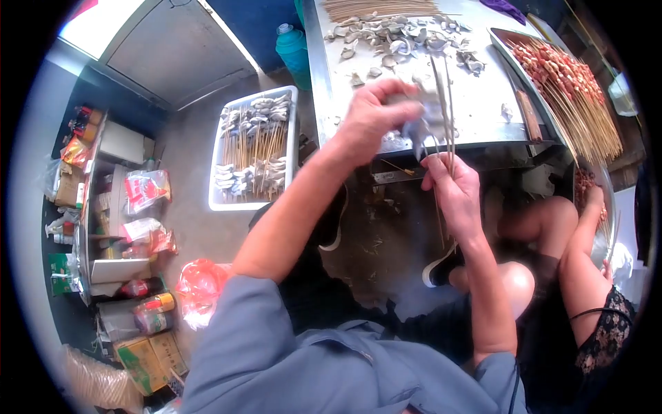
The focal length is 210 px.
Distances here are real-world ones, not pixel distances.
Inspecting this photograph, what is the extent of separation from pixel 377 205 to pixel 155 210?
50.22 inches

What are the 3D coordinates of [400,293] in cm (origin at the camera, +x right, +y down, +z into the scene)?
(26.6, 30.4, 72.4)

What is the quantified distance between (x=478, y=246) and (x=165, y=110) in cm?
166.7

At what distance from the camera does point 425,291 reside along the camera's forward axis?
69.2 cm

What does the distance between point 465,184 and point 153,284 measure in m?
1.51

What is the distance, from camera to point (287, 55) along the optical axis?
66.4 cm

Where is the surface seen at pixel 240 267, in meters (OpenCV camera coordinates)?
(-0.125, 0.077, 0.271)

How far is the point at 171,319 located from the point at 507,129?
5.592ft

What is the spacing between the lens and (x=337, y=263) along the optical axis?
31.57 inches

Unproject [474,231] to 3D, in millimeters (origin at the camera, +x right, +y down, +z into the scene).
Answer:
(179, 24, 217)

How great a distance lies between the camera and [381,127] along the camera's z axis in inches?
8.22

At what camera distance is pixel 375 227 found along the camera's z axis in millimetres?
787

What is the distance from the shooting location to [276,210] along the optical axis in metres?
0.27

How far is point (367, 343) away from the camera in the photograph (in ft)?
0.95

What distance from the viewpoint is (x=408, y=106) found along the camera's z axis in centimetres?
20.9

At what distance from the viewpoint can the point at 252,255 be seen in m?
0.27

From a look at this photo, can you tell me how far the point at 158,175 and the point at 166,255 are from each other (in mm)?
489
